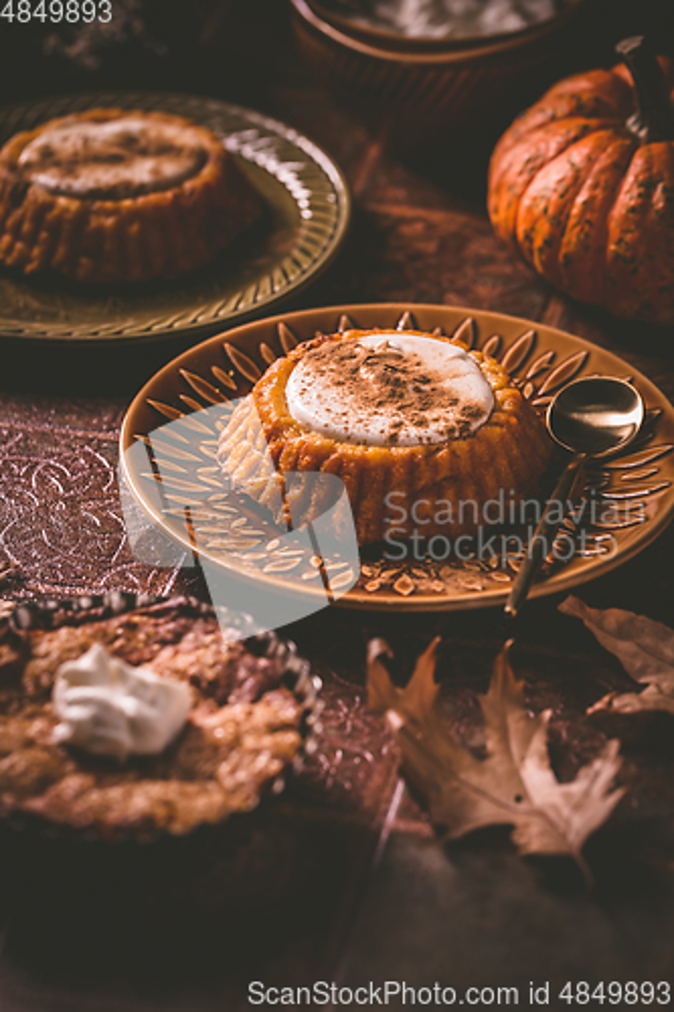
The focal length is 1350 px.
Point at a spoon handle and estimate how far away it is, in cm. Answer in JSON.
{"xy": [543, 535], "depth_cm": 39.6}
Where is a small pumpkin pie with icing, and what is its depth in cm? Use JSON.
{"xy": [389, 432], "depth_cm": 41.6}
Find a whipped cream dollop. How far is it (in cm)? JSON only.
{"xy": [389, 391], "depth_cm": 42.7}
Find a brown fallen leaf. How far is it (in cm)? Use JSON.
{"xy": [500, 768], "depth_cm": 36.3}
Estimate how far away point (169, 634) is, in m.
0.366
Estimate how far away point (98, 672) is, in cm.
34.0
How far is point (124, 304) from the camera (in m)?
0.535
